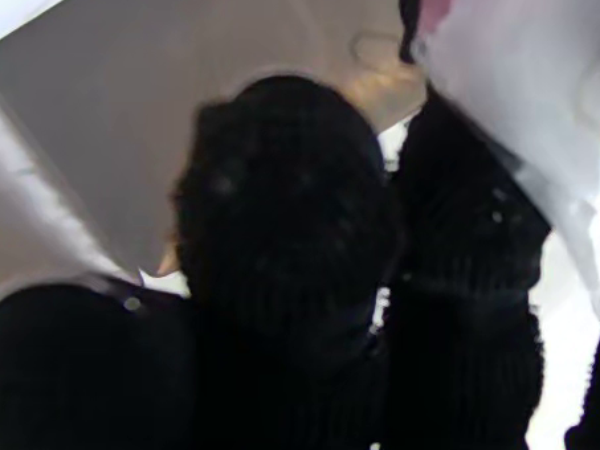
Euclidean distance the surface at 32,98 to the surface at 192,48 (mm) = 107
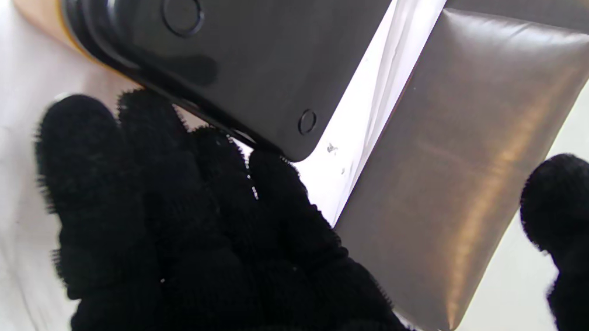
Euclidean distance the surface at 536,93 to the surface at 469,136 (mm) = 86
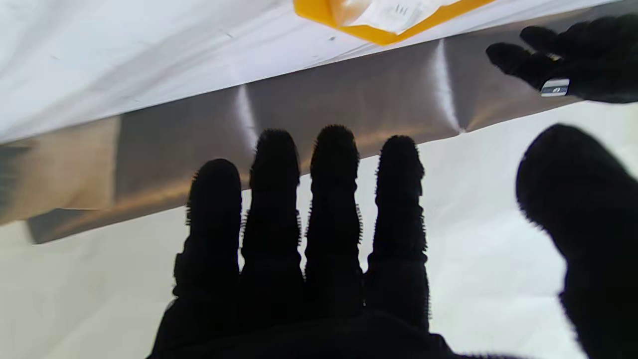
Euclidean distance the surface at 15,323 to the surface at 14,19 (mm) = 486
